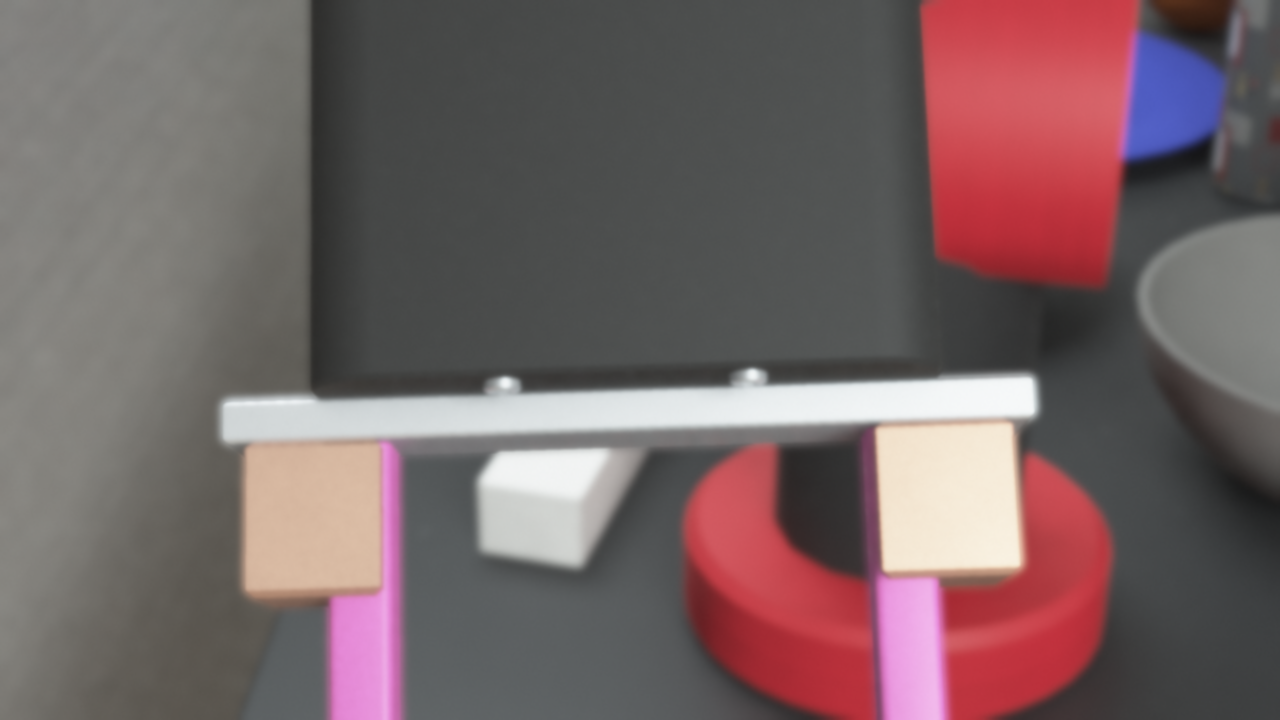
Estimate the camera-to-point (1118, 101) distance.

58.9 cm

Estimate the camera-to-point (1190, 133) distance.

108.4 cm

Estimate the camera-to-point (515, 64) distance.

30.2 cm

